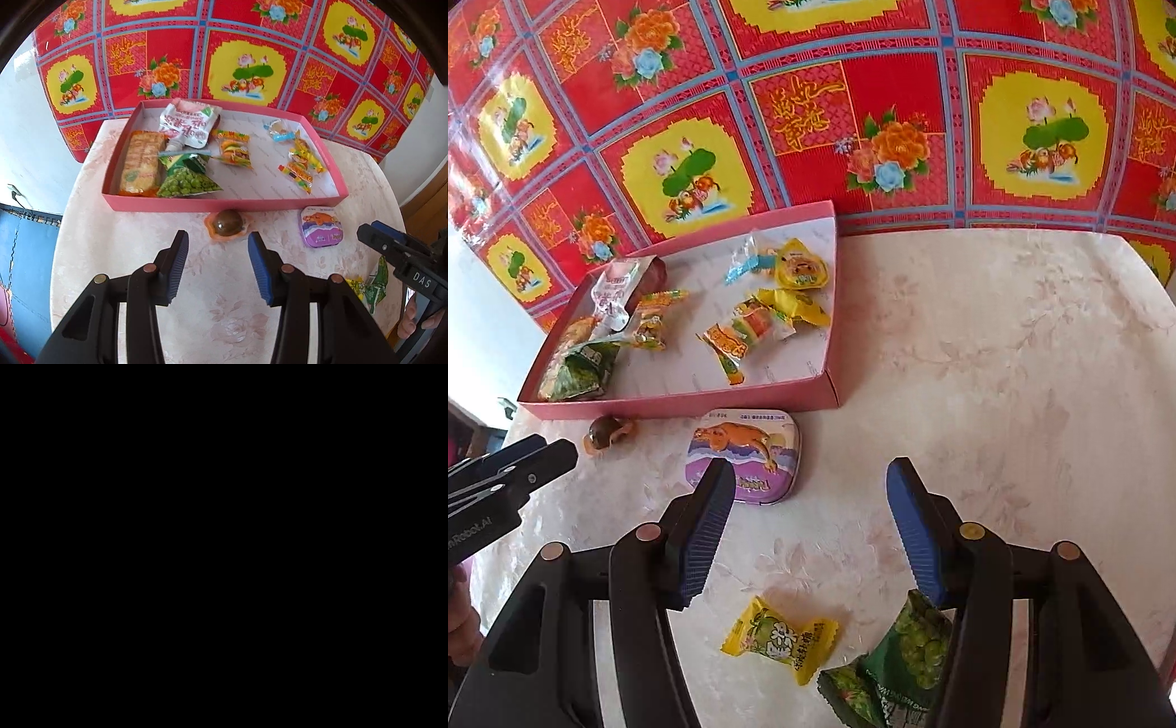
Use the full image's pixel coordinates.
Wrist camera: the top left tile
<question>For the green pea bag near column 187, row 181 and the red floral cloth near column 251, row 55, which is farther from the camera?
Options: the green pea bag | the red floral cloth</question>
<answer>the red floral cloth</answer>
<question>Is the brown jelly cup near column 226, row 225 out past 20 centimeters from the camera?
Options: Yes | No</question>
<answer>No</answer>
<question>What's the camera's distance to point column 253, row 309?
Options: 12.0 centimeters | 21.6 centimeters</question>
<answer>12.0 centimeters</answer>
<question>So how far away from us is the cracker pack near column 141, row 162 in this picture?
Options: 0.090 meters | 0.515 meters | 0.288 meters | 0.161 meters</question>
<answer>0.161 meters</answer>
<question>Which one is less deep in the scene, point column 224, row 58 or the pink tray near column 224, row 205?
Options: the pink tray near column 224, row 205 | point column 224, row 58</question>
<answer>the pink tray near column 224, row 205</answer>
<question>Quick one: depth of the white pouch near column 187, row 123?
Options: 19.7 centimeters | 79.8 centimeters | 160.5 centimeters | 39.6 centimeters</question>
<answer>19.7 centimeters</answer>
